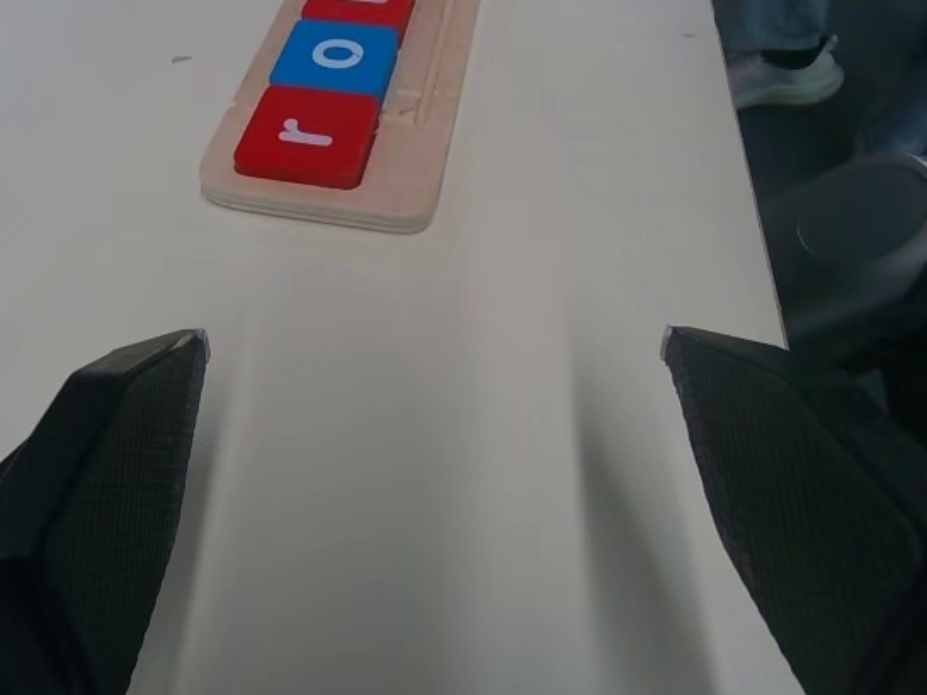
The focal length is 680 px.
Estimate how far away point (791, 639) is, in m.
0.073
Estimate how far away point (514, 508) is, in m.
0.137
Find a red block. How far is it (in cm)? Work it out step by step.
Location: (308, 135)
Edges: (249, 127), (369, 144)
Span in the image = √((369 - 249)² + (144 - 127)²) = 121 px
Real span ≈ 3.3 cm
Distance = focal length × real span / span in the image = 680 × 3.3 / 121 = 18.5 cm
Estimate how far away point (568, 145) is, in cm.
19.7
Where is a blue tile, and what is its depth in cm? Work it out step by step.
Location: (335, 56)
Edges: (284, 47), (393, 66)
Span in the image = √((393 - 284)² + (66 - 47)²) = 111 px
Real span ≈ 3.4 cm
Distance = focal length × real span / span in the image = 680 × 3.4 / 111 = 20.8 cm
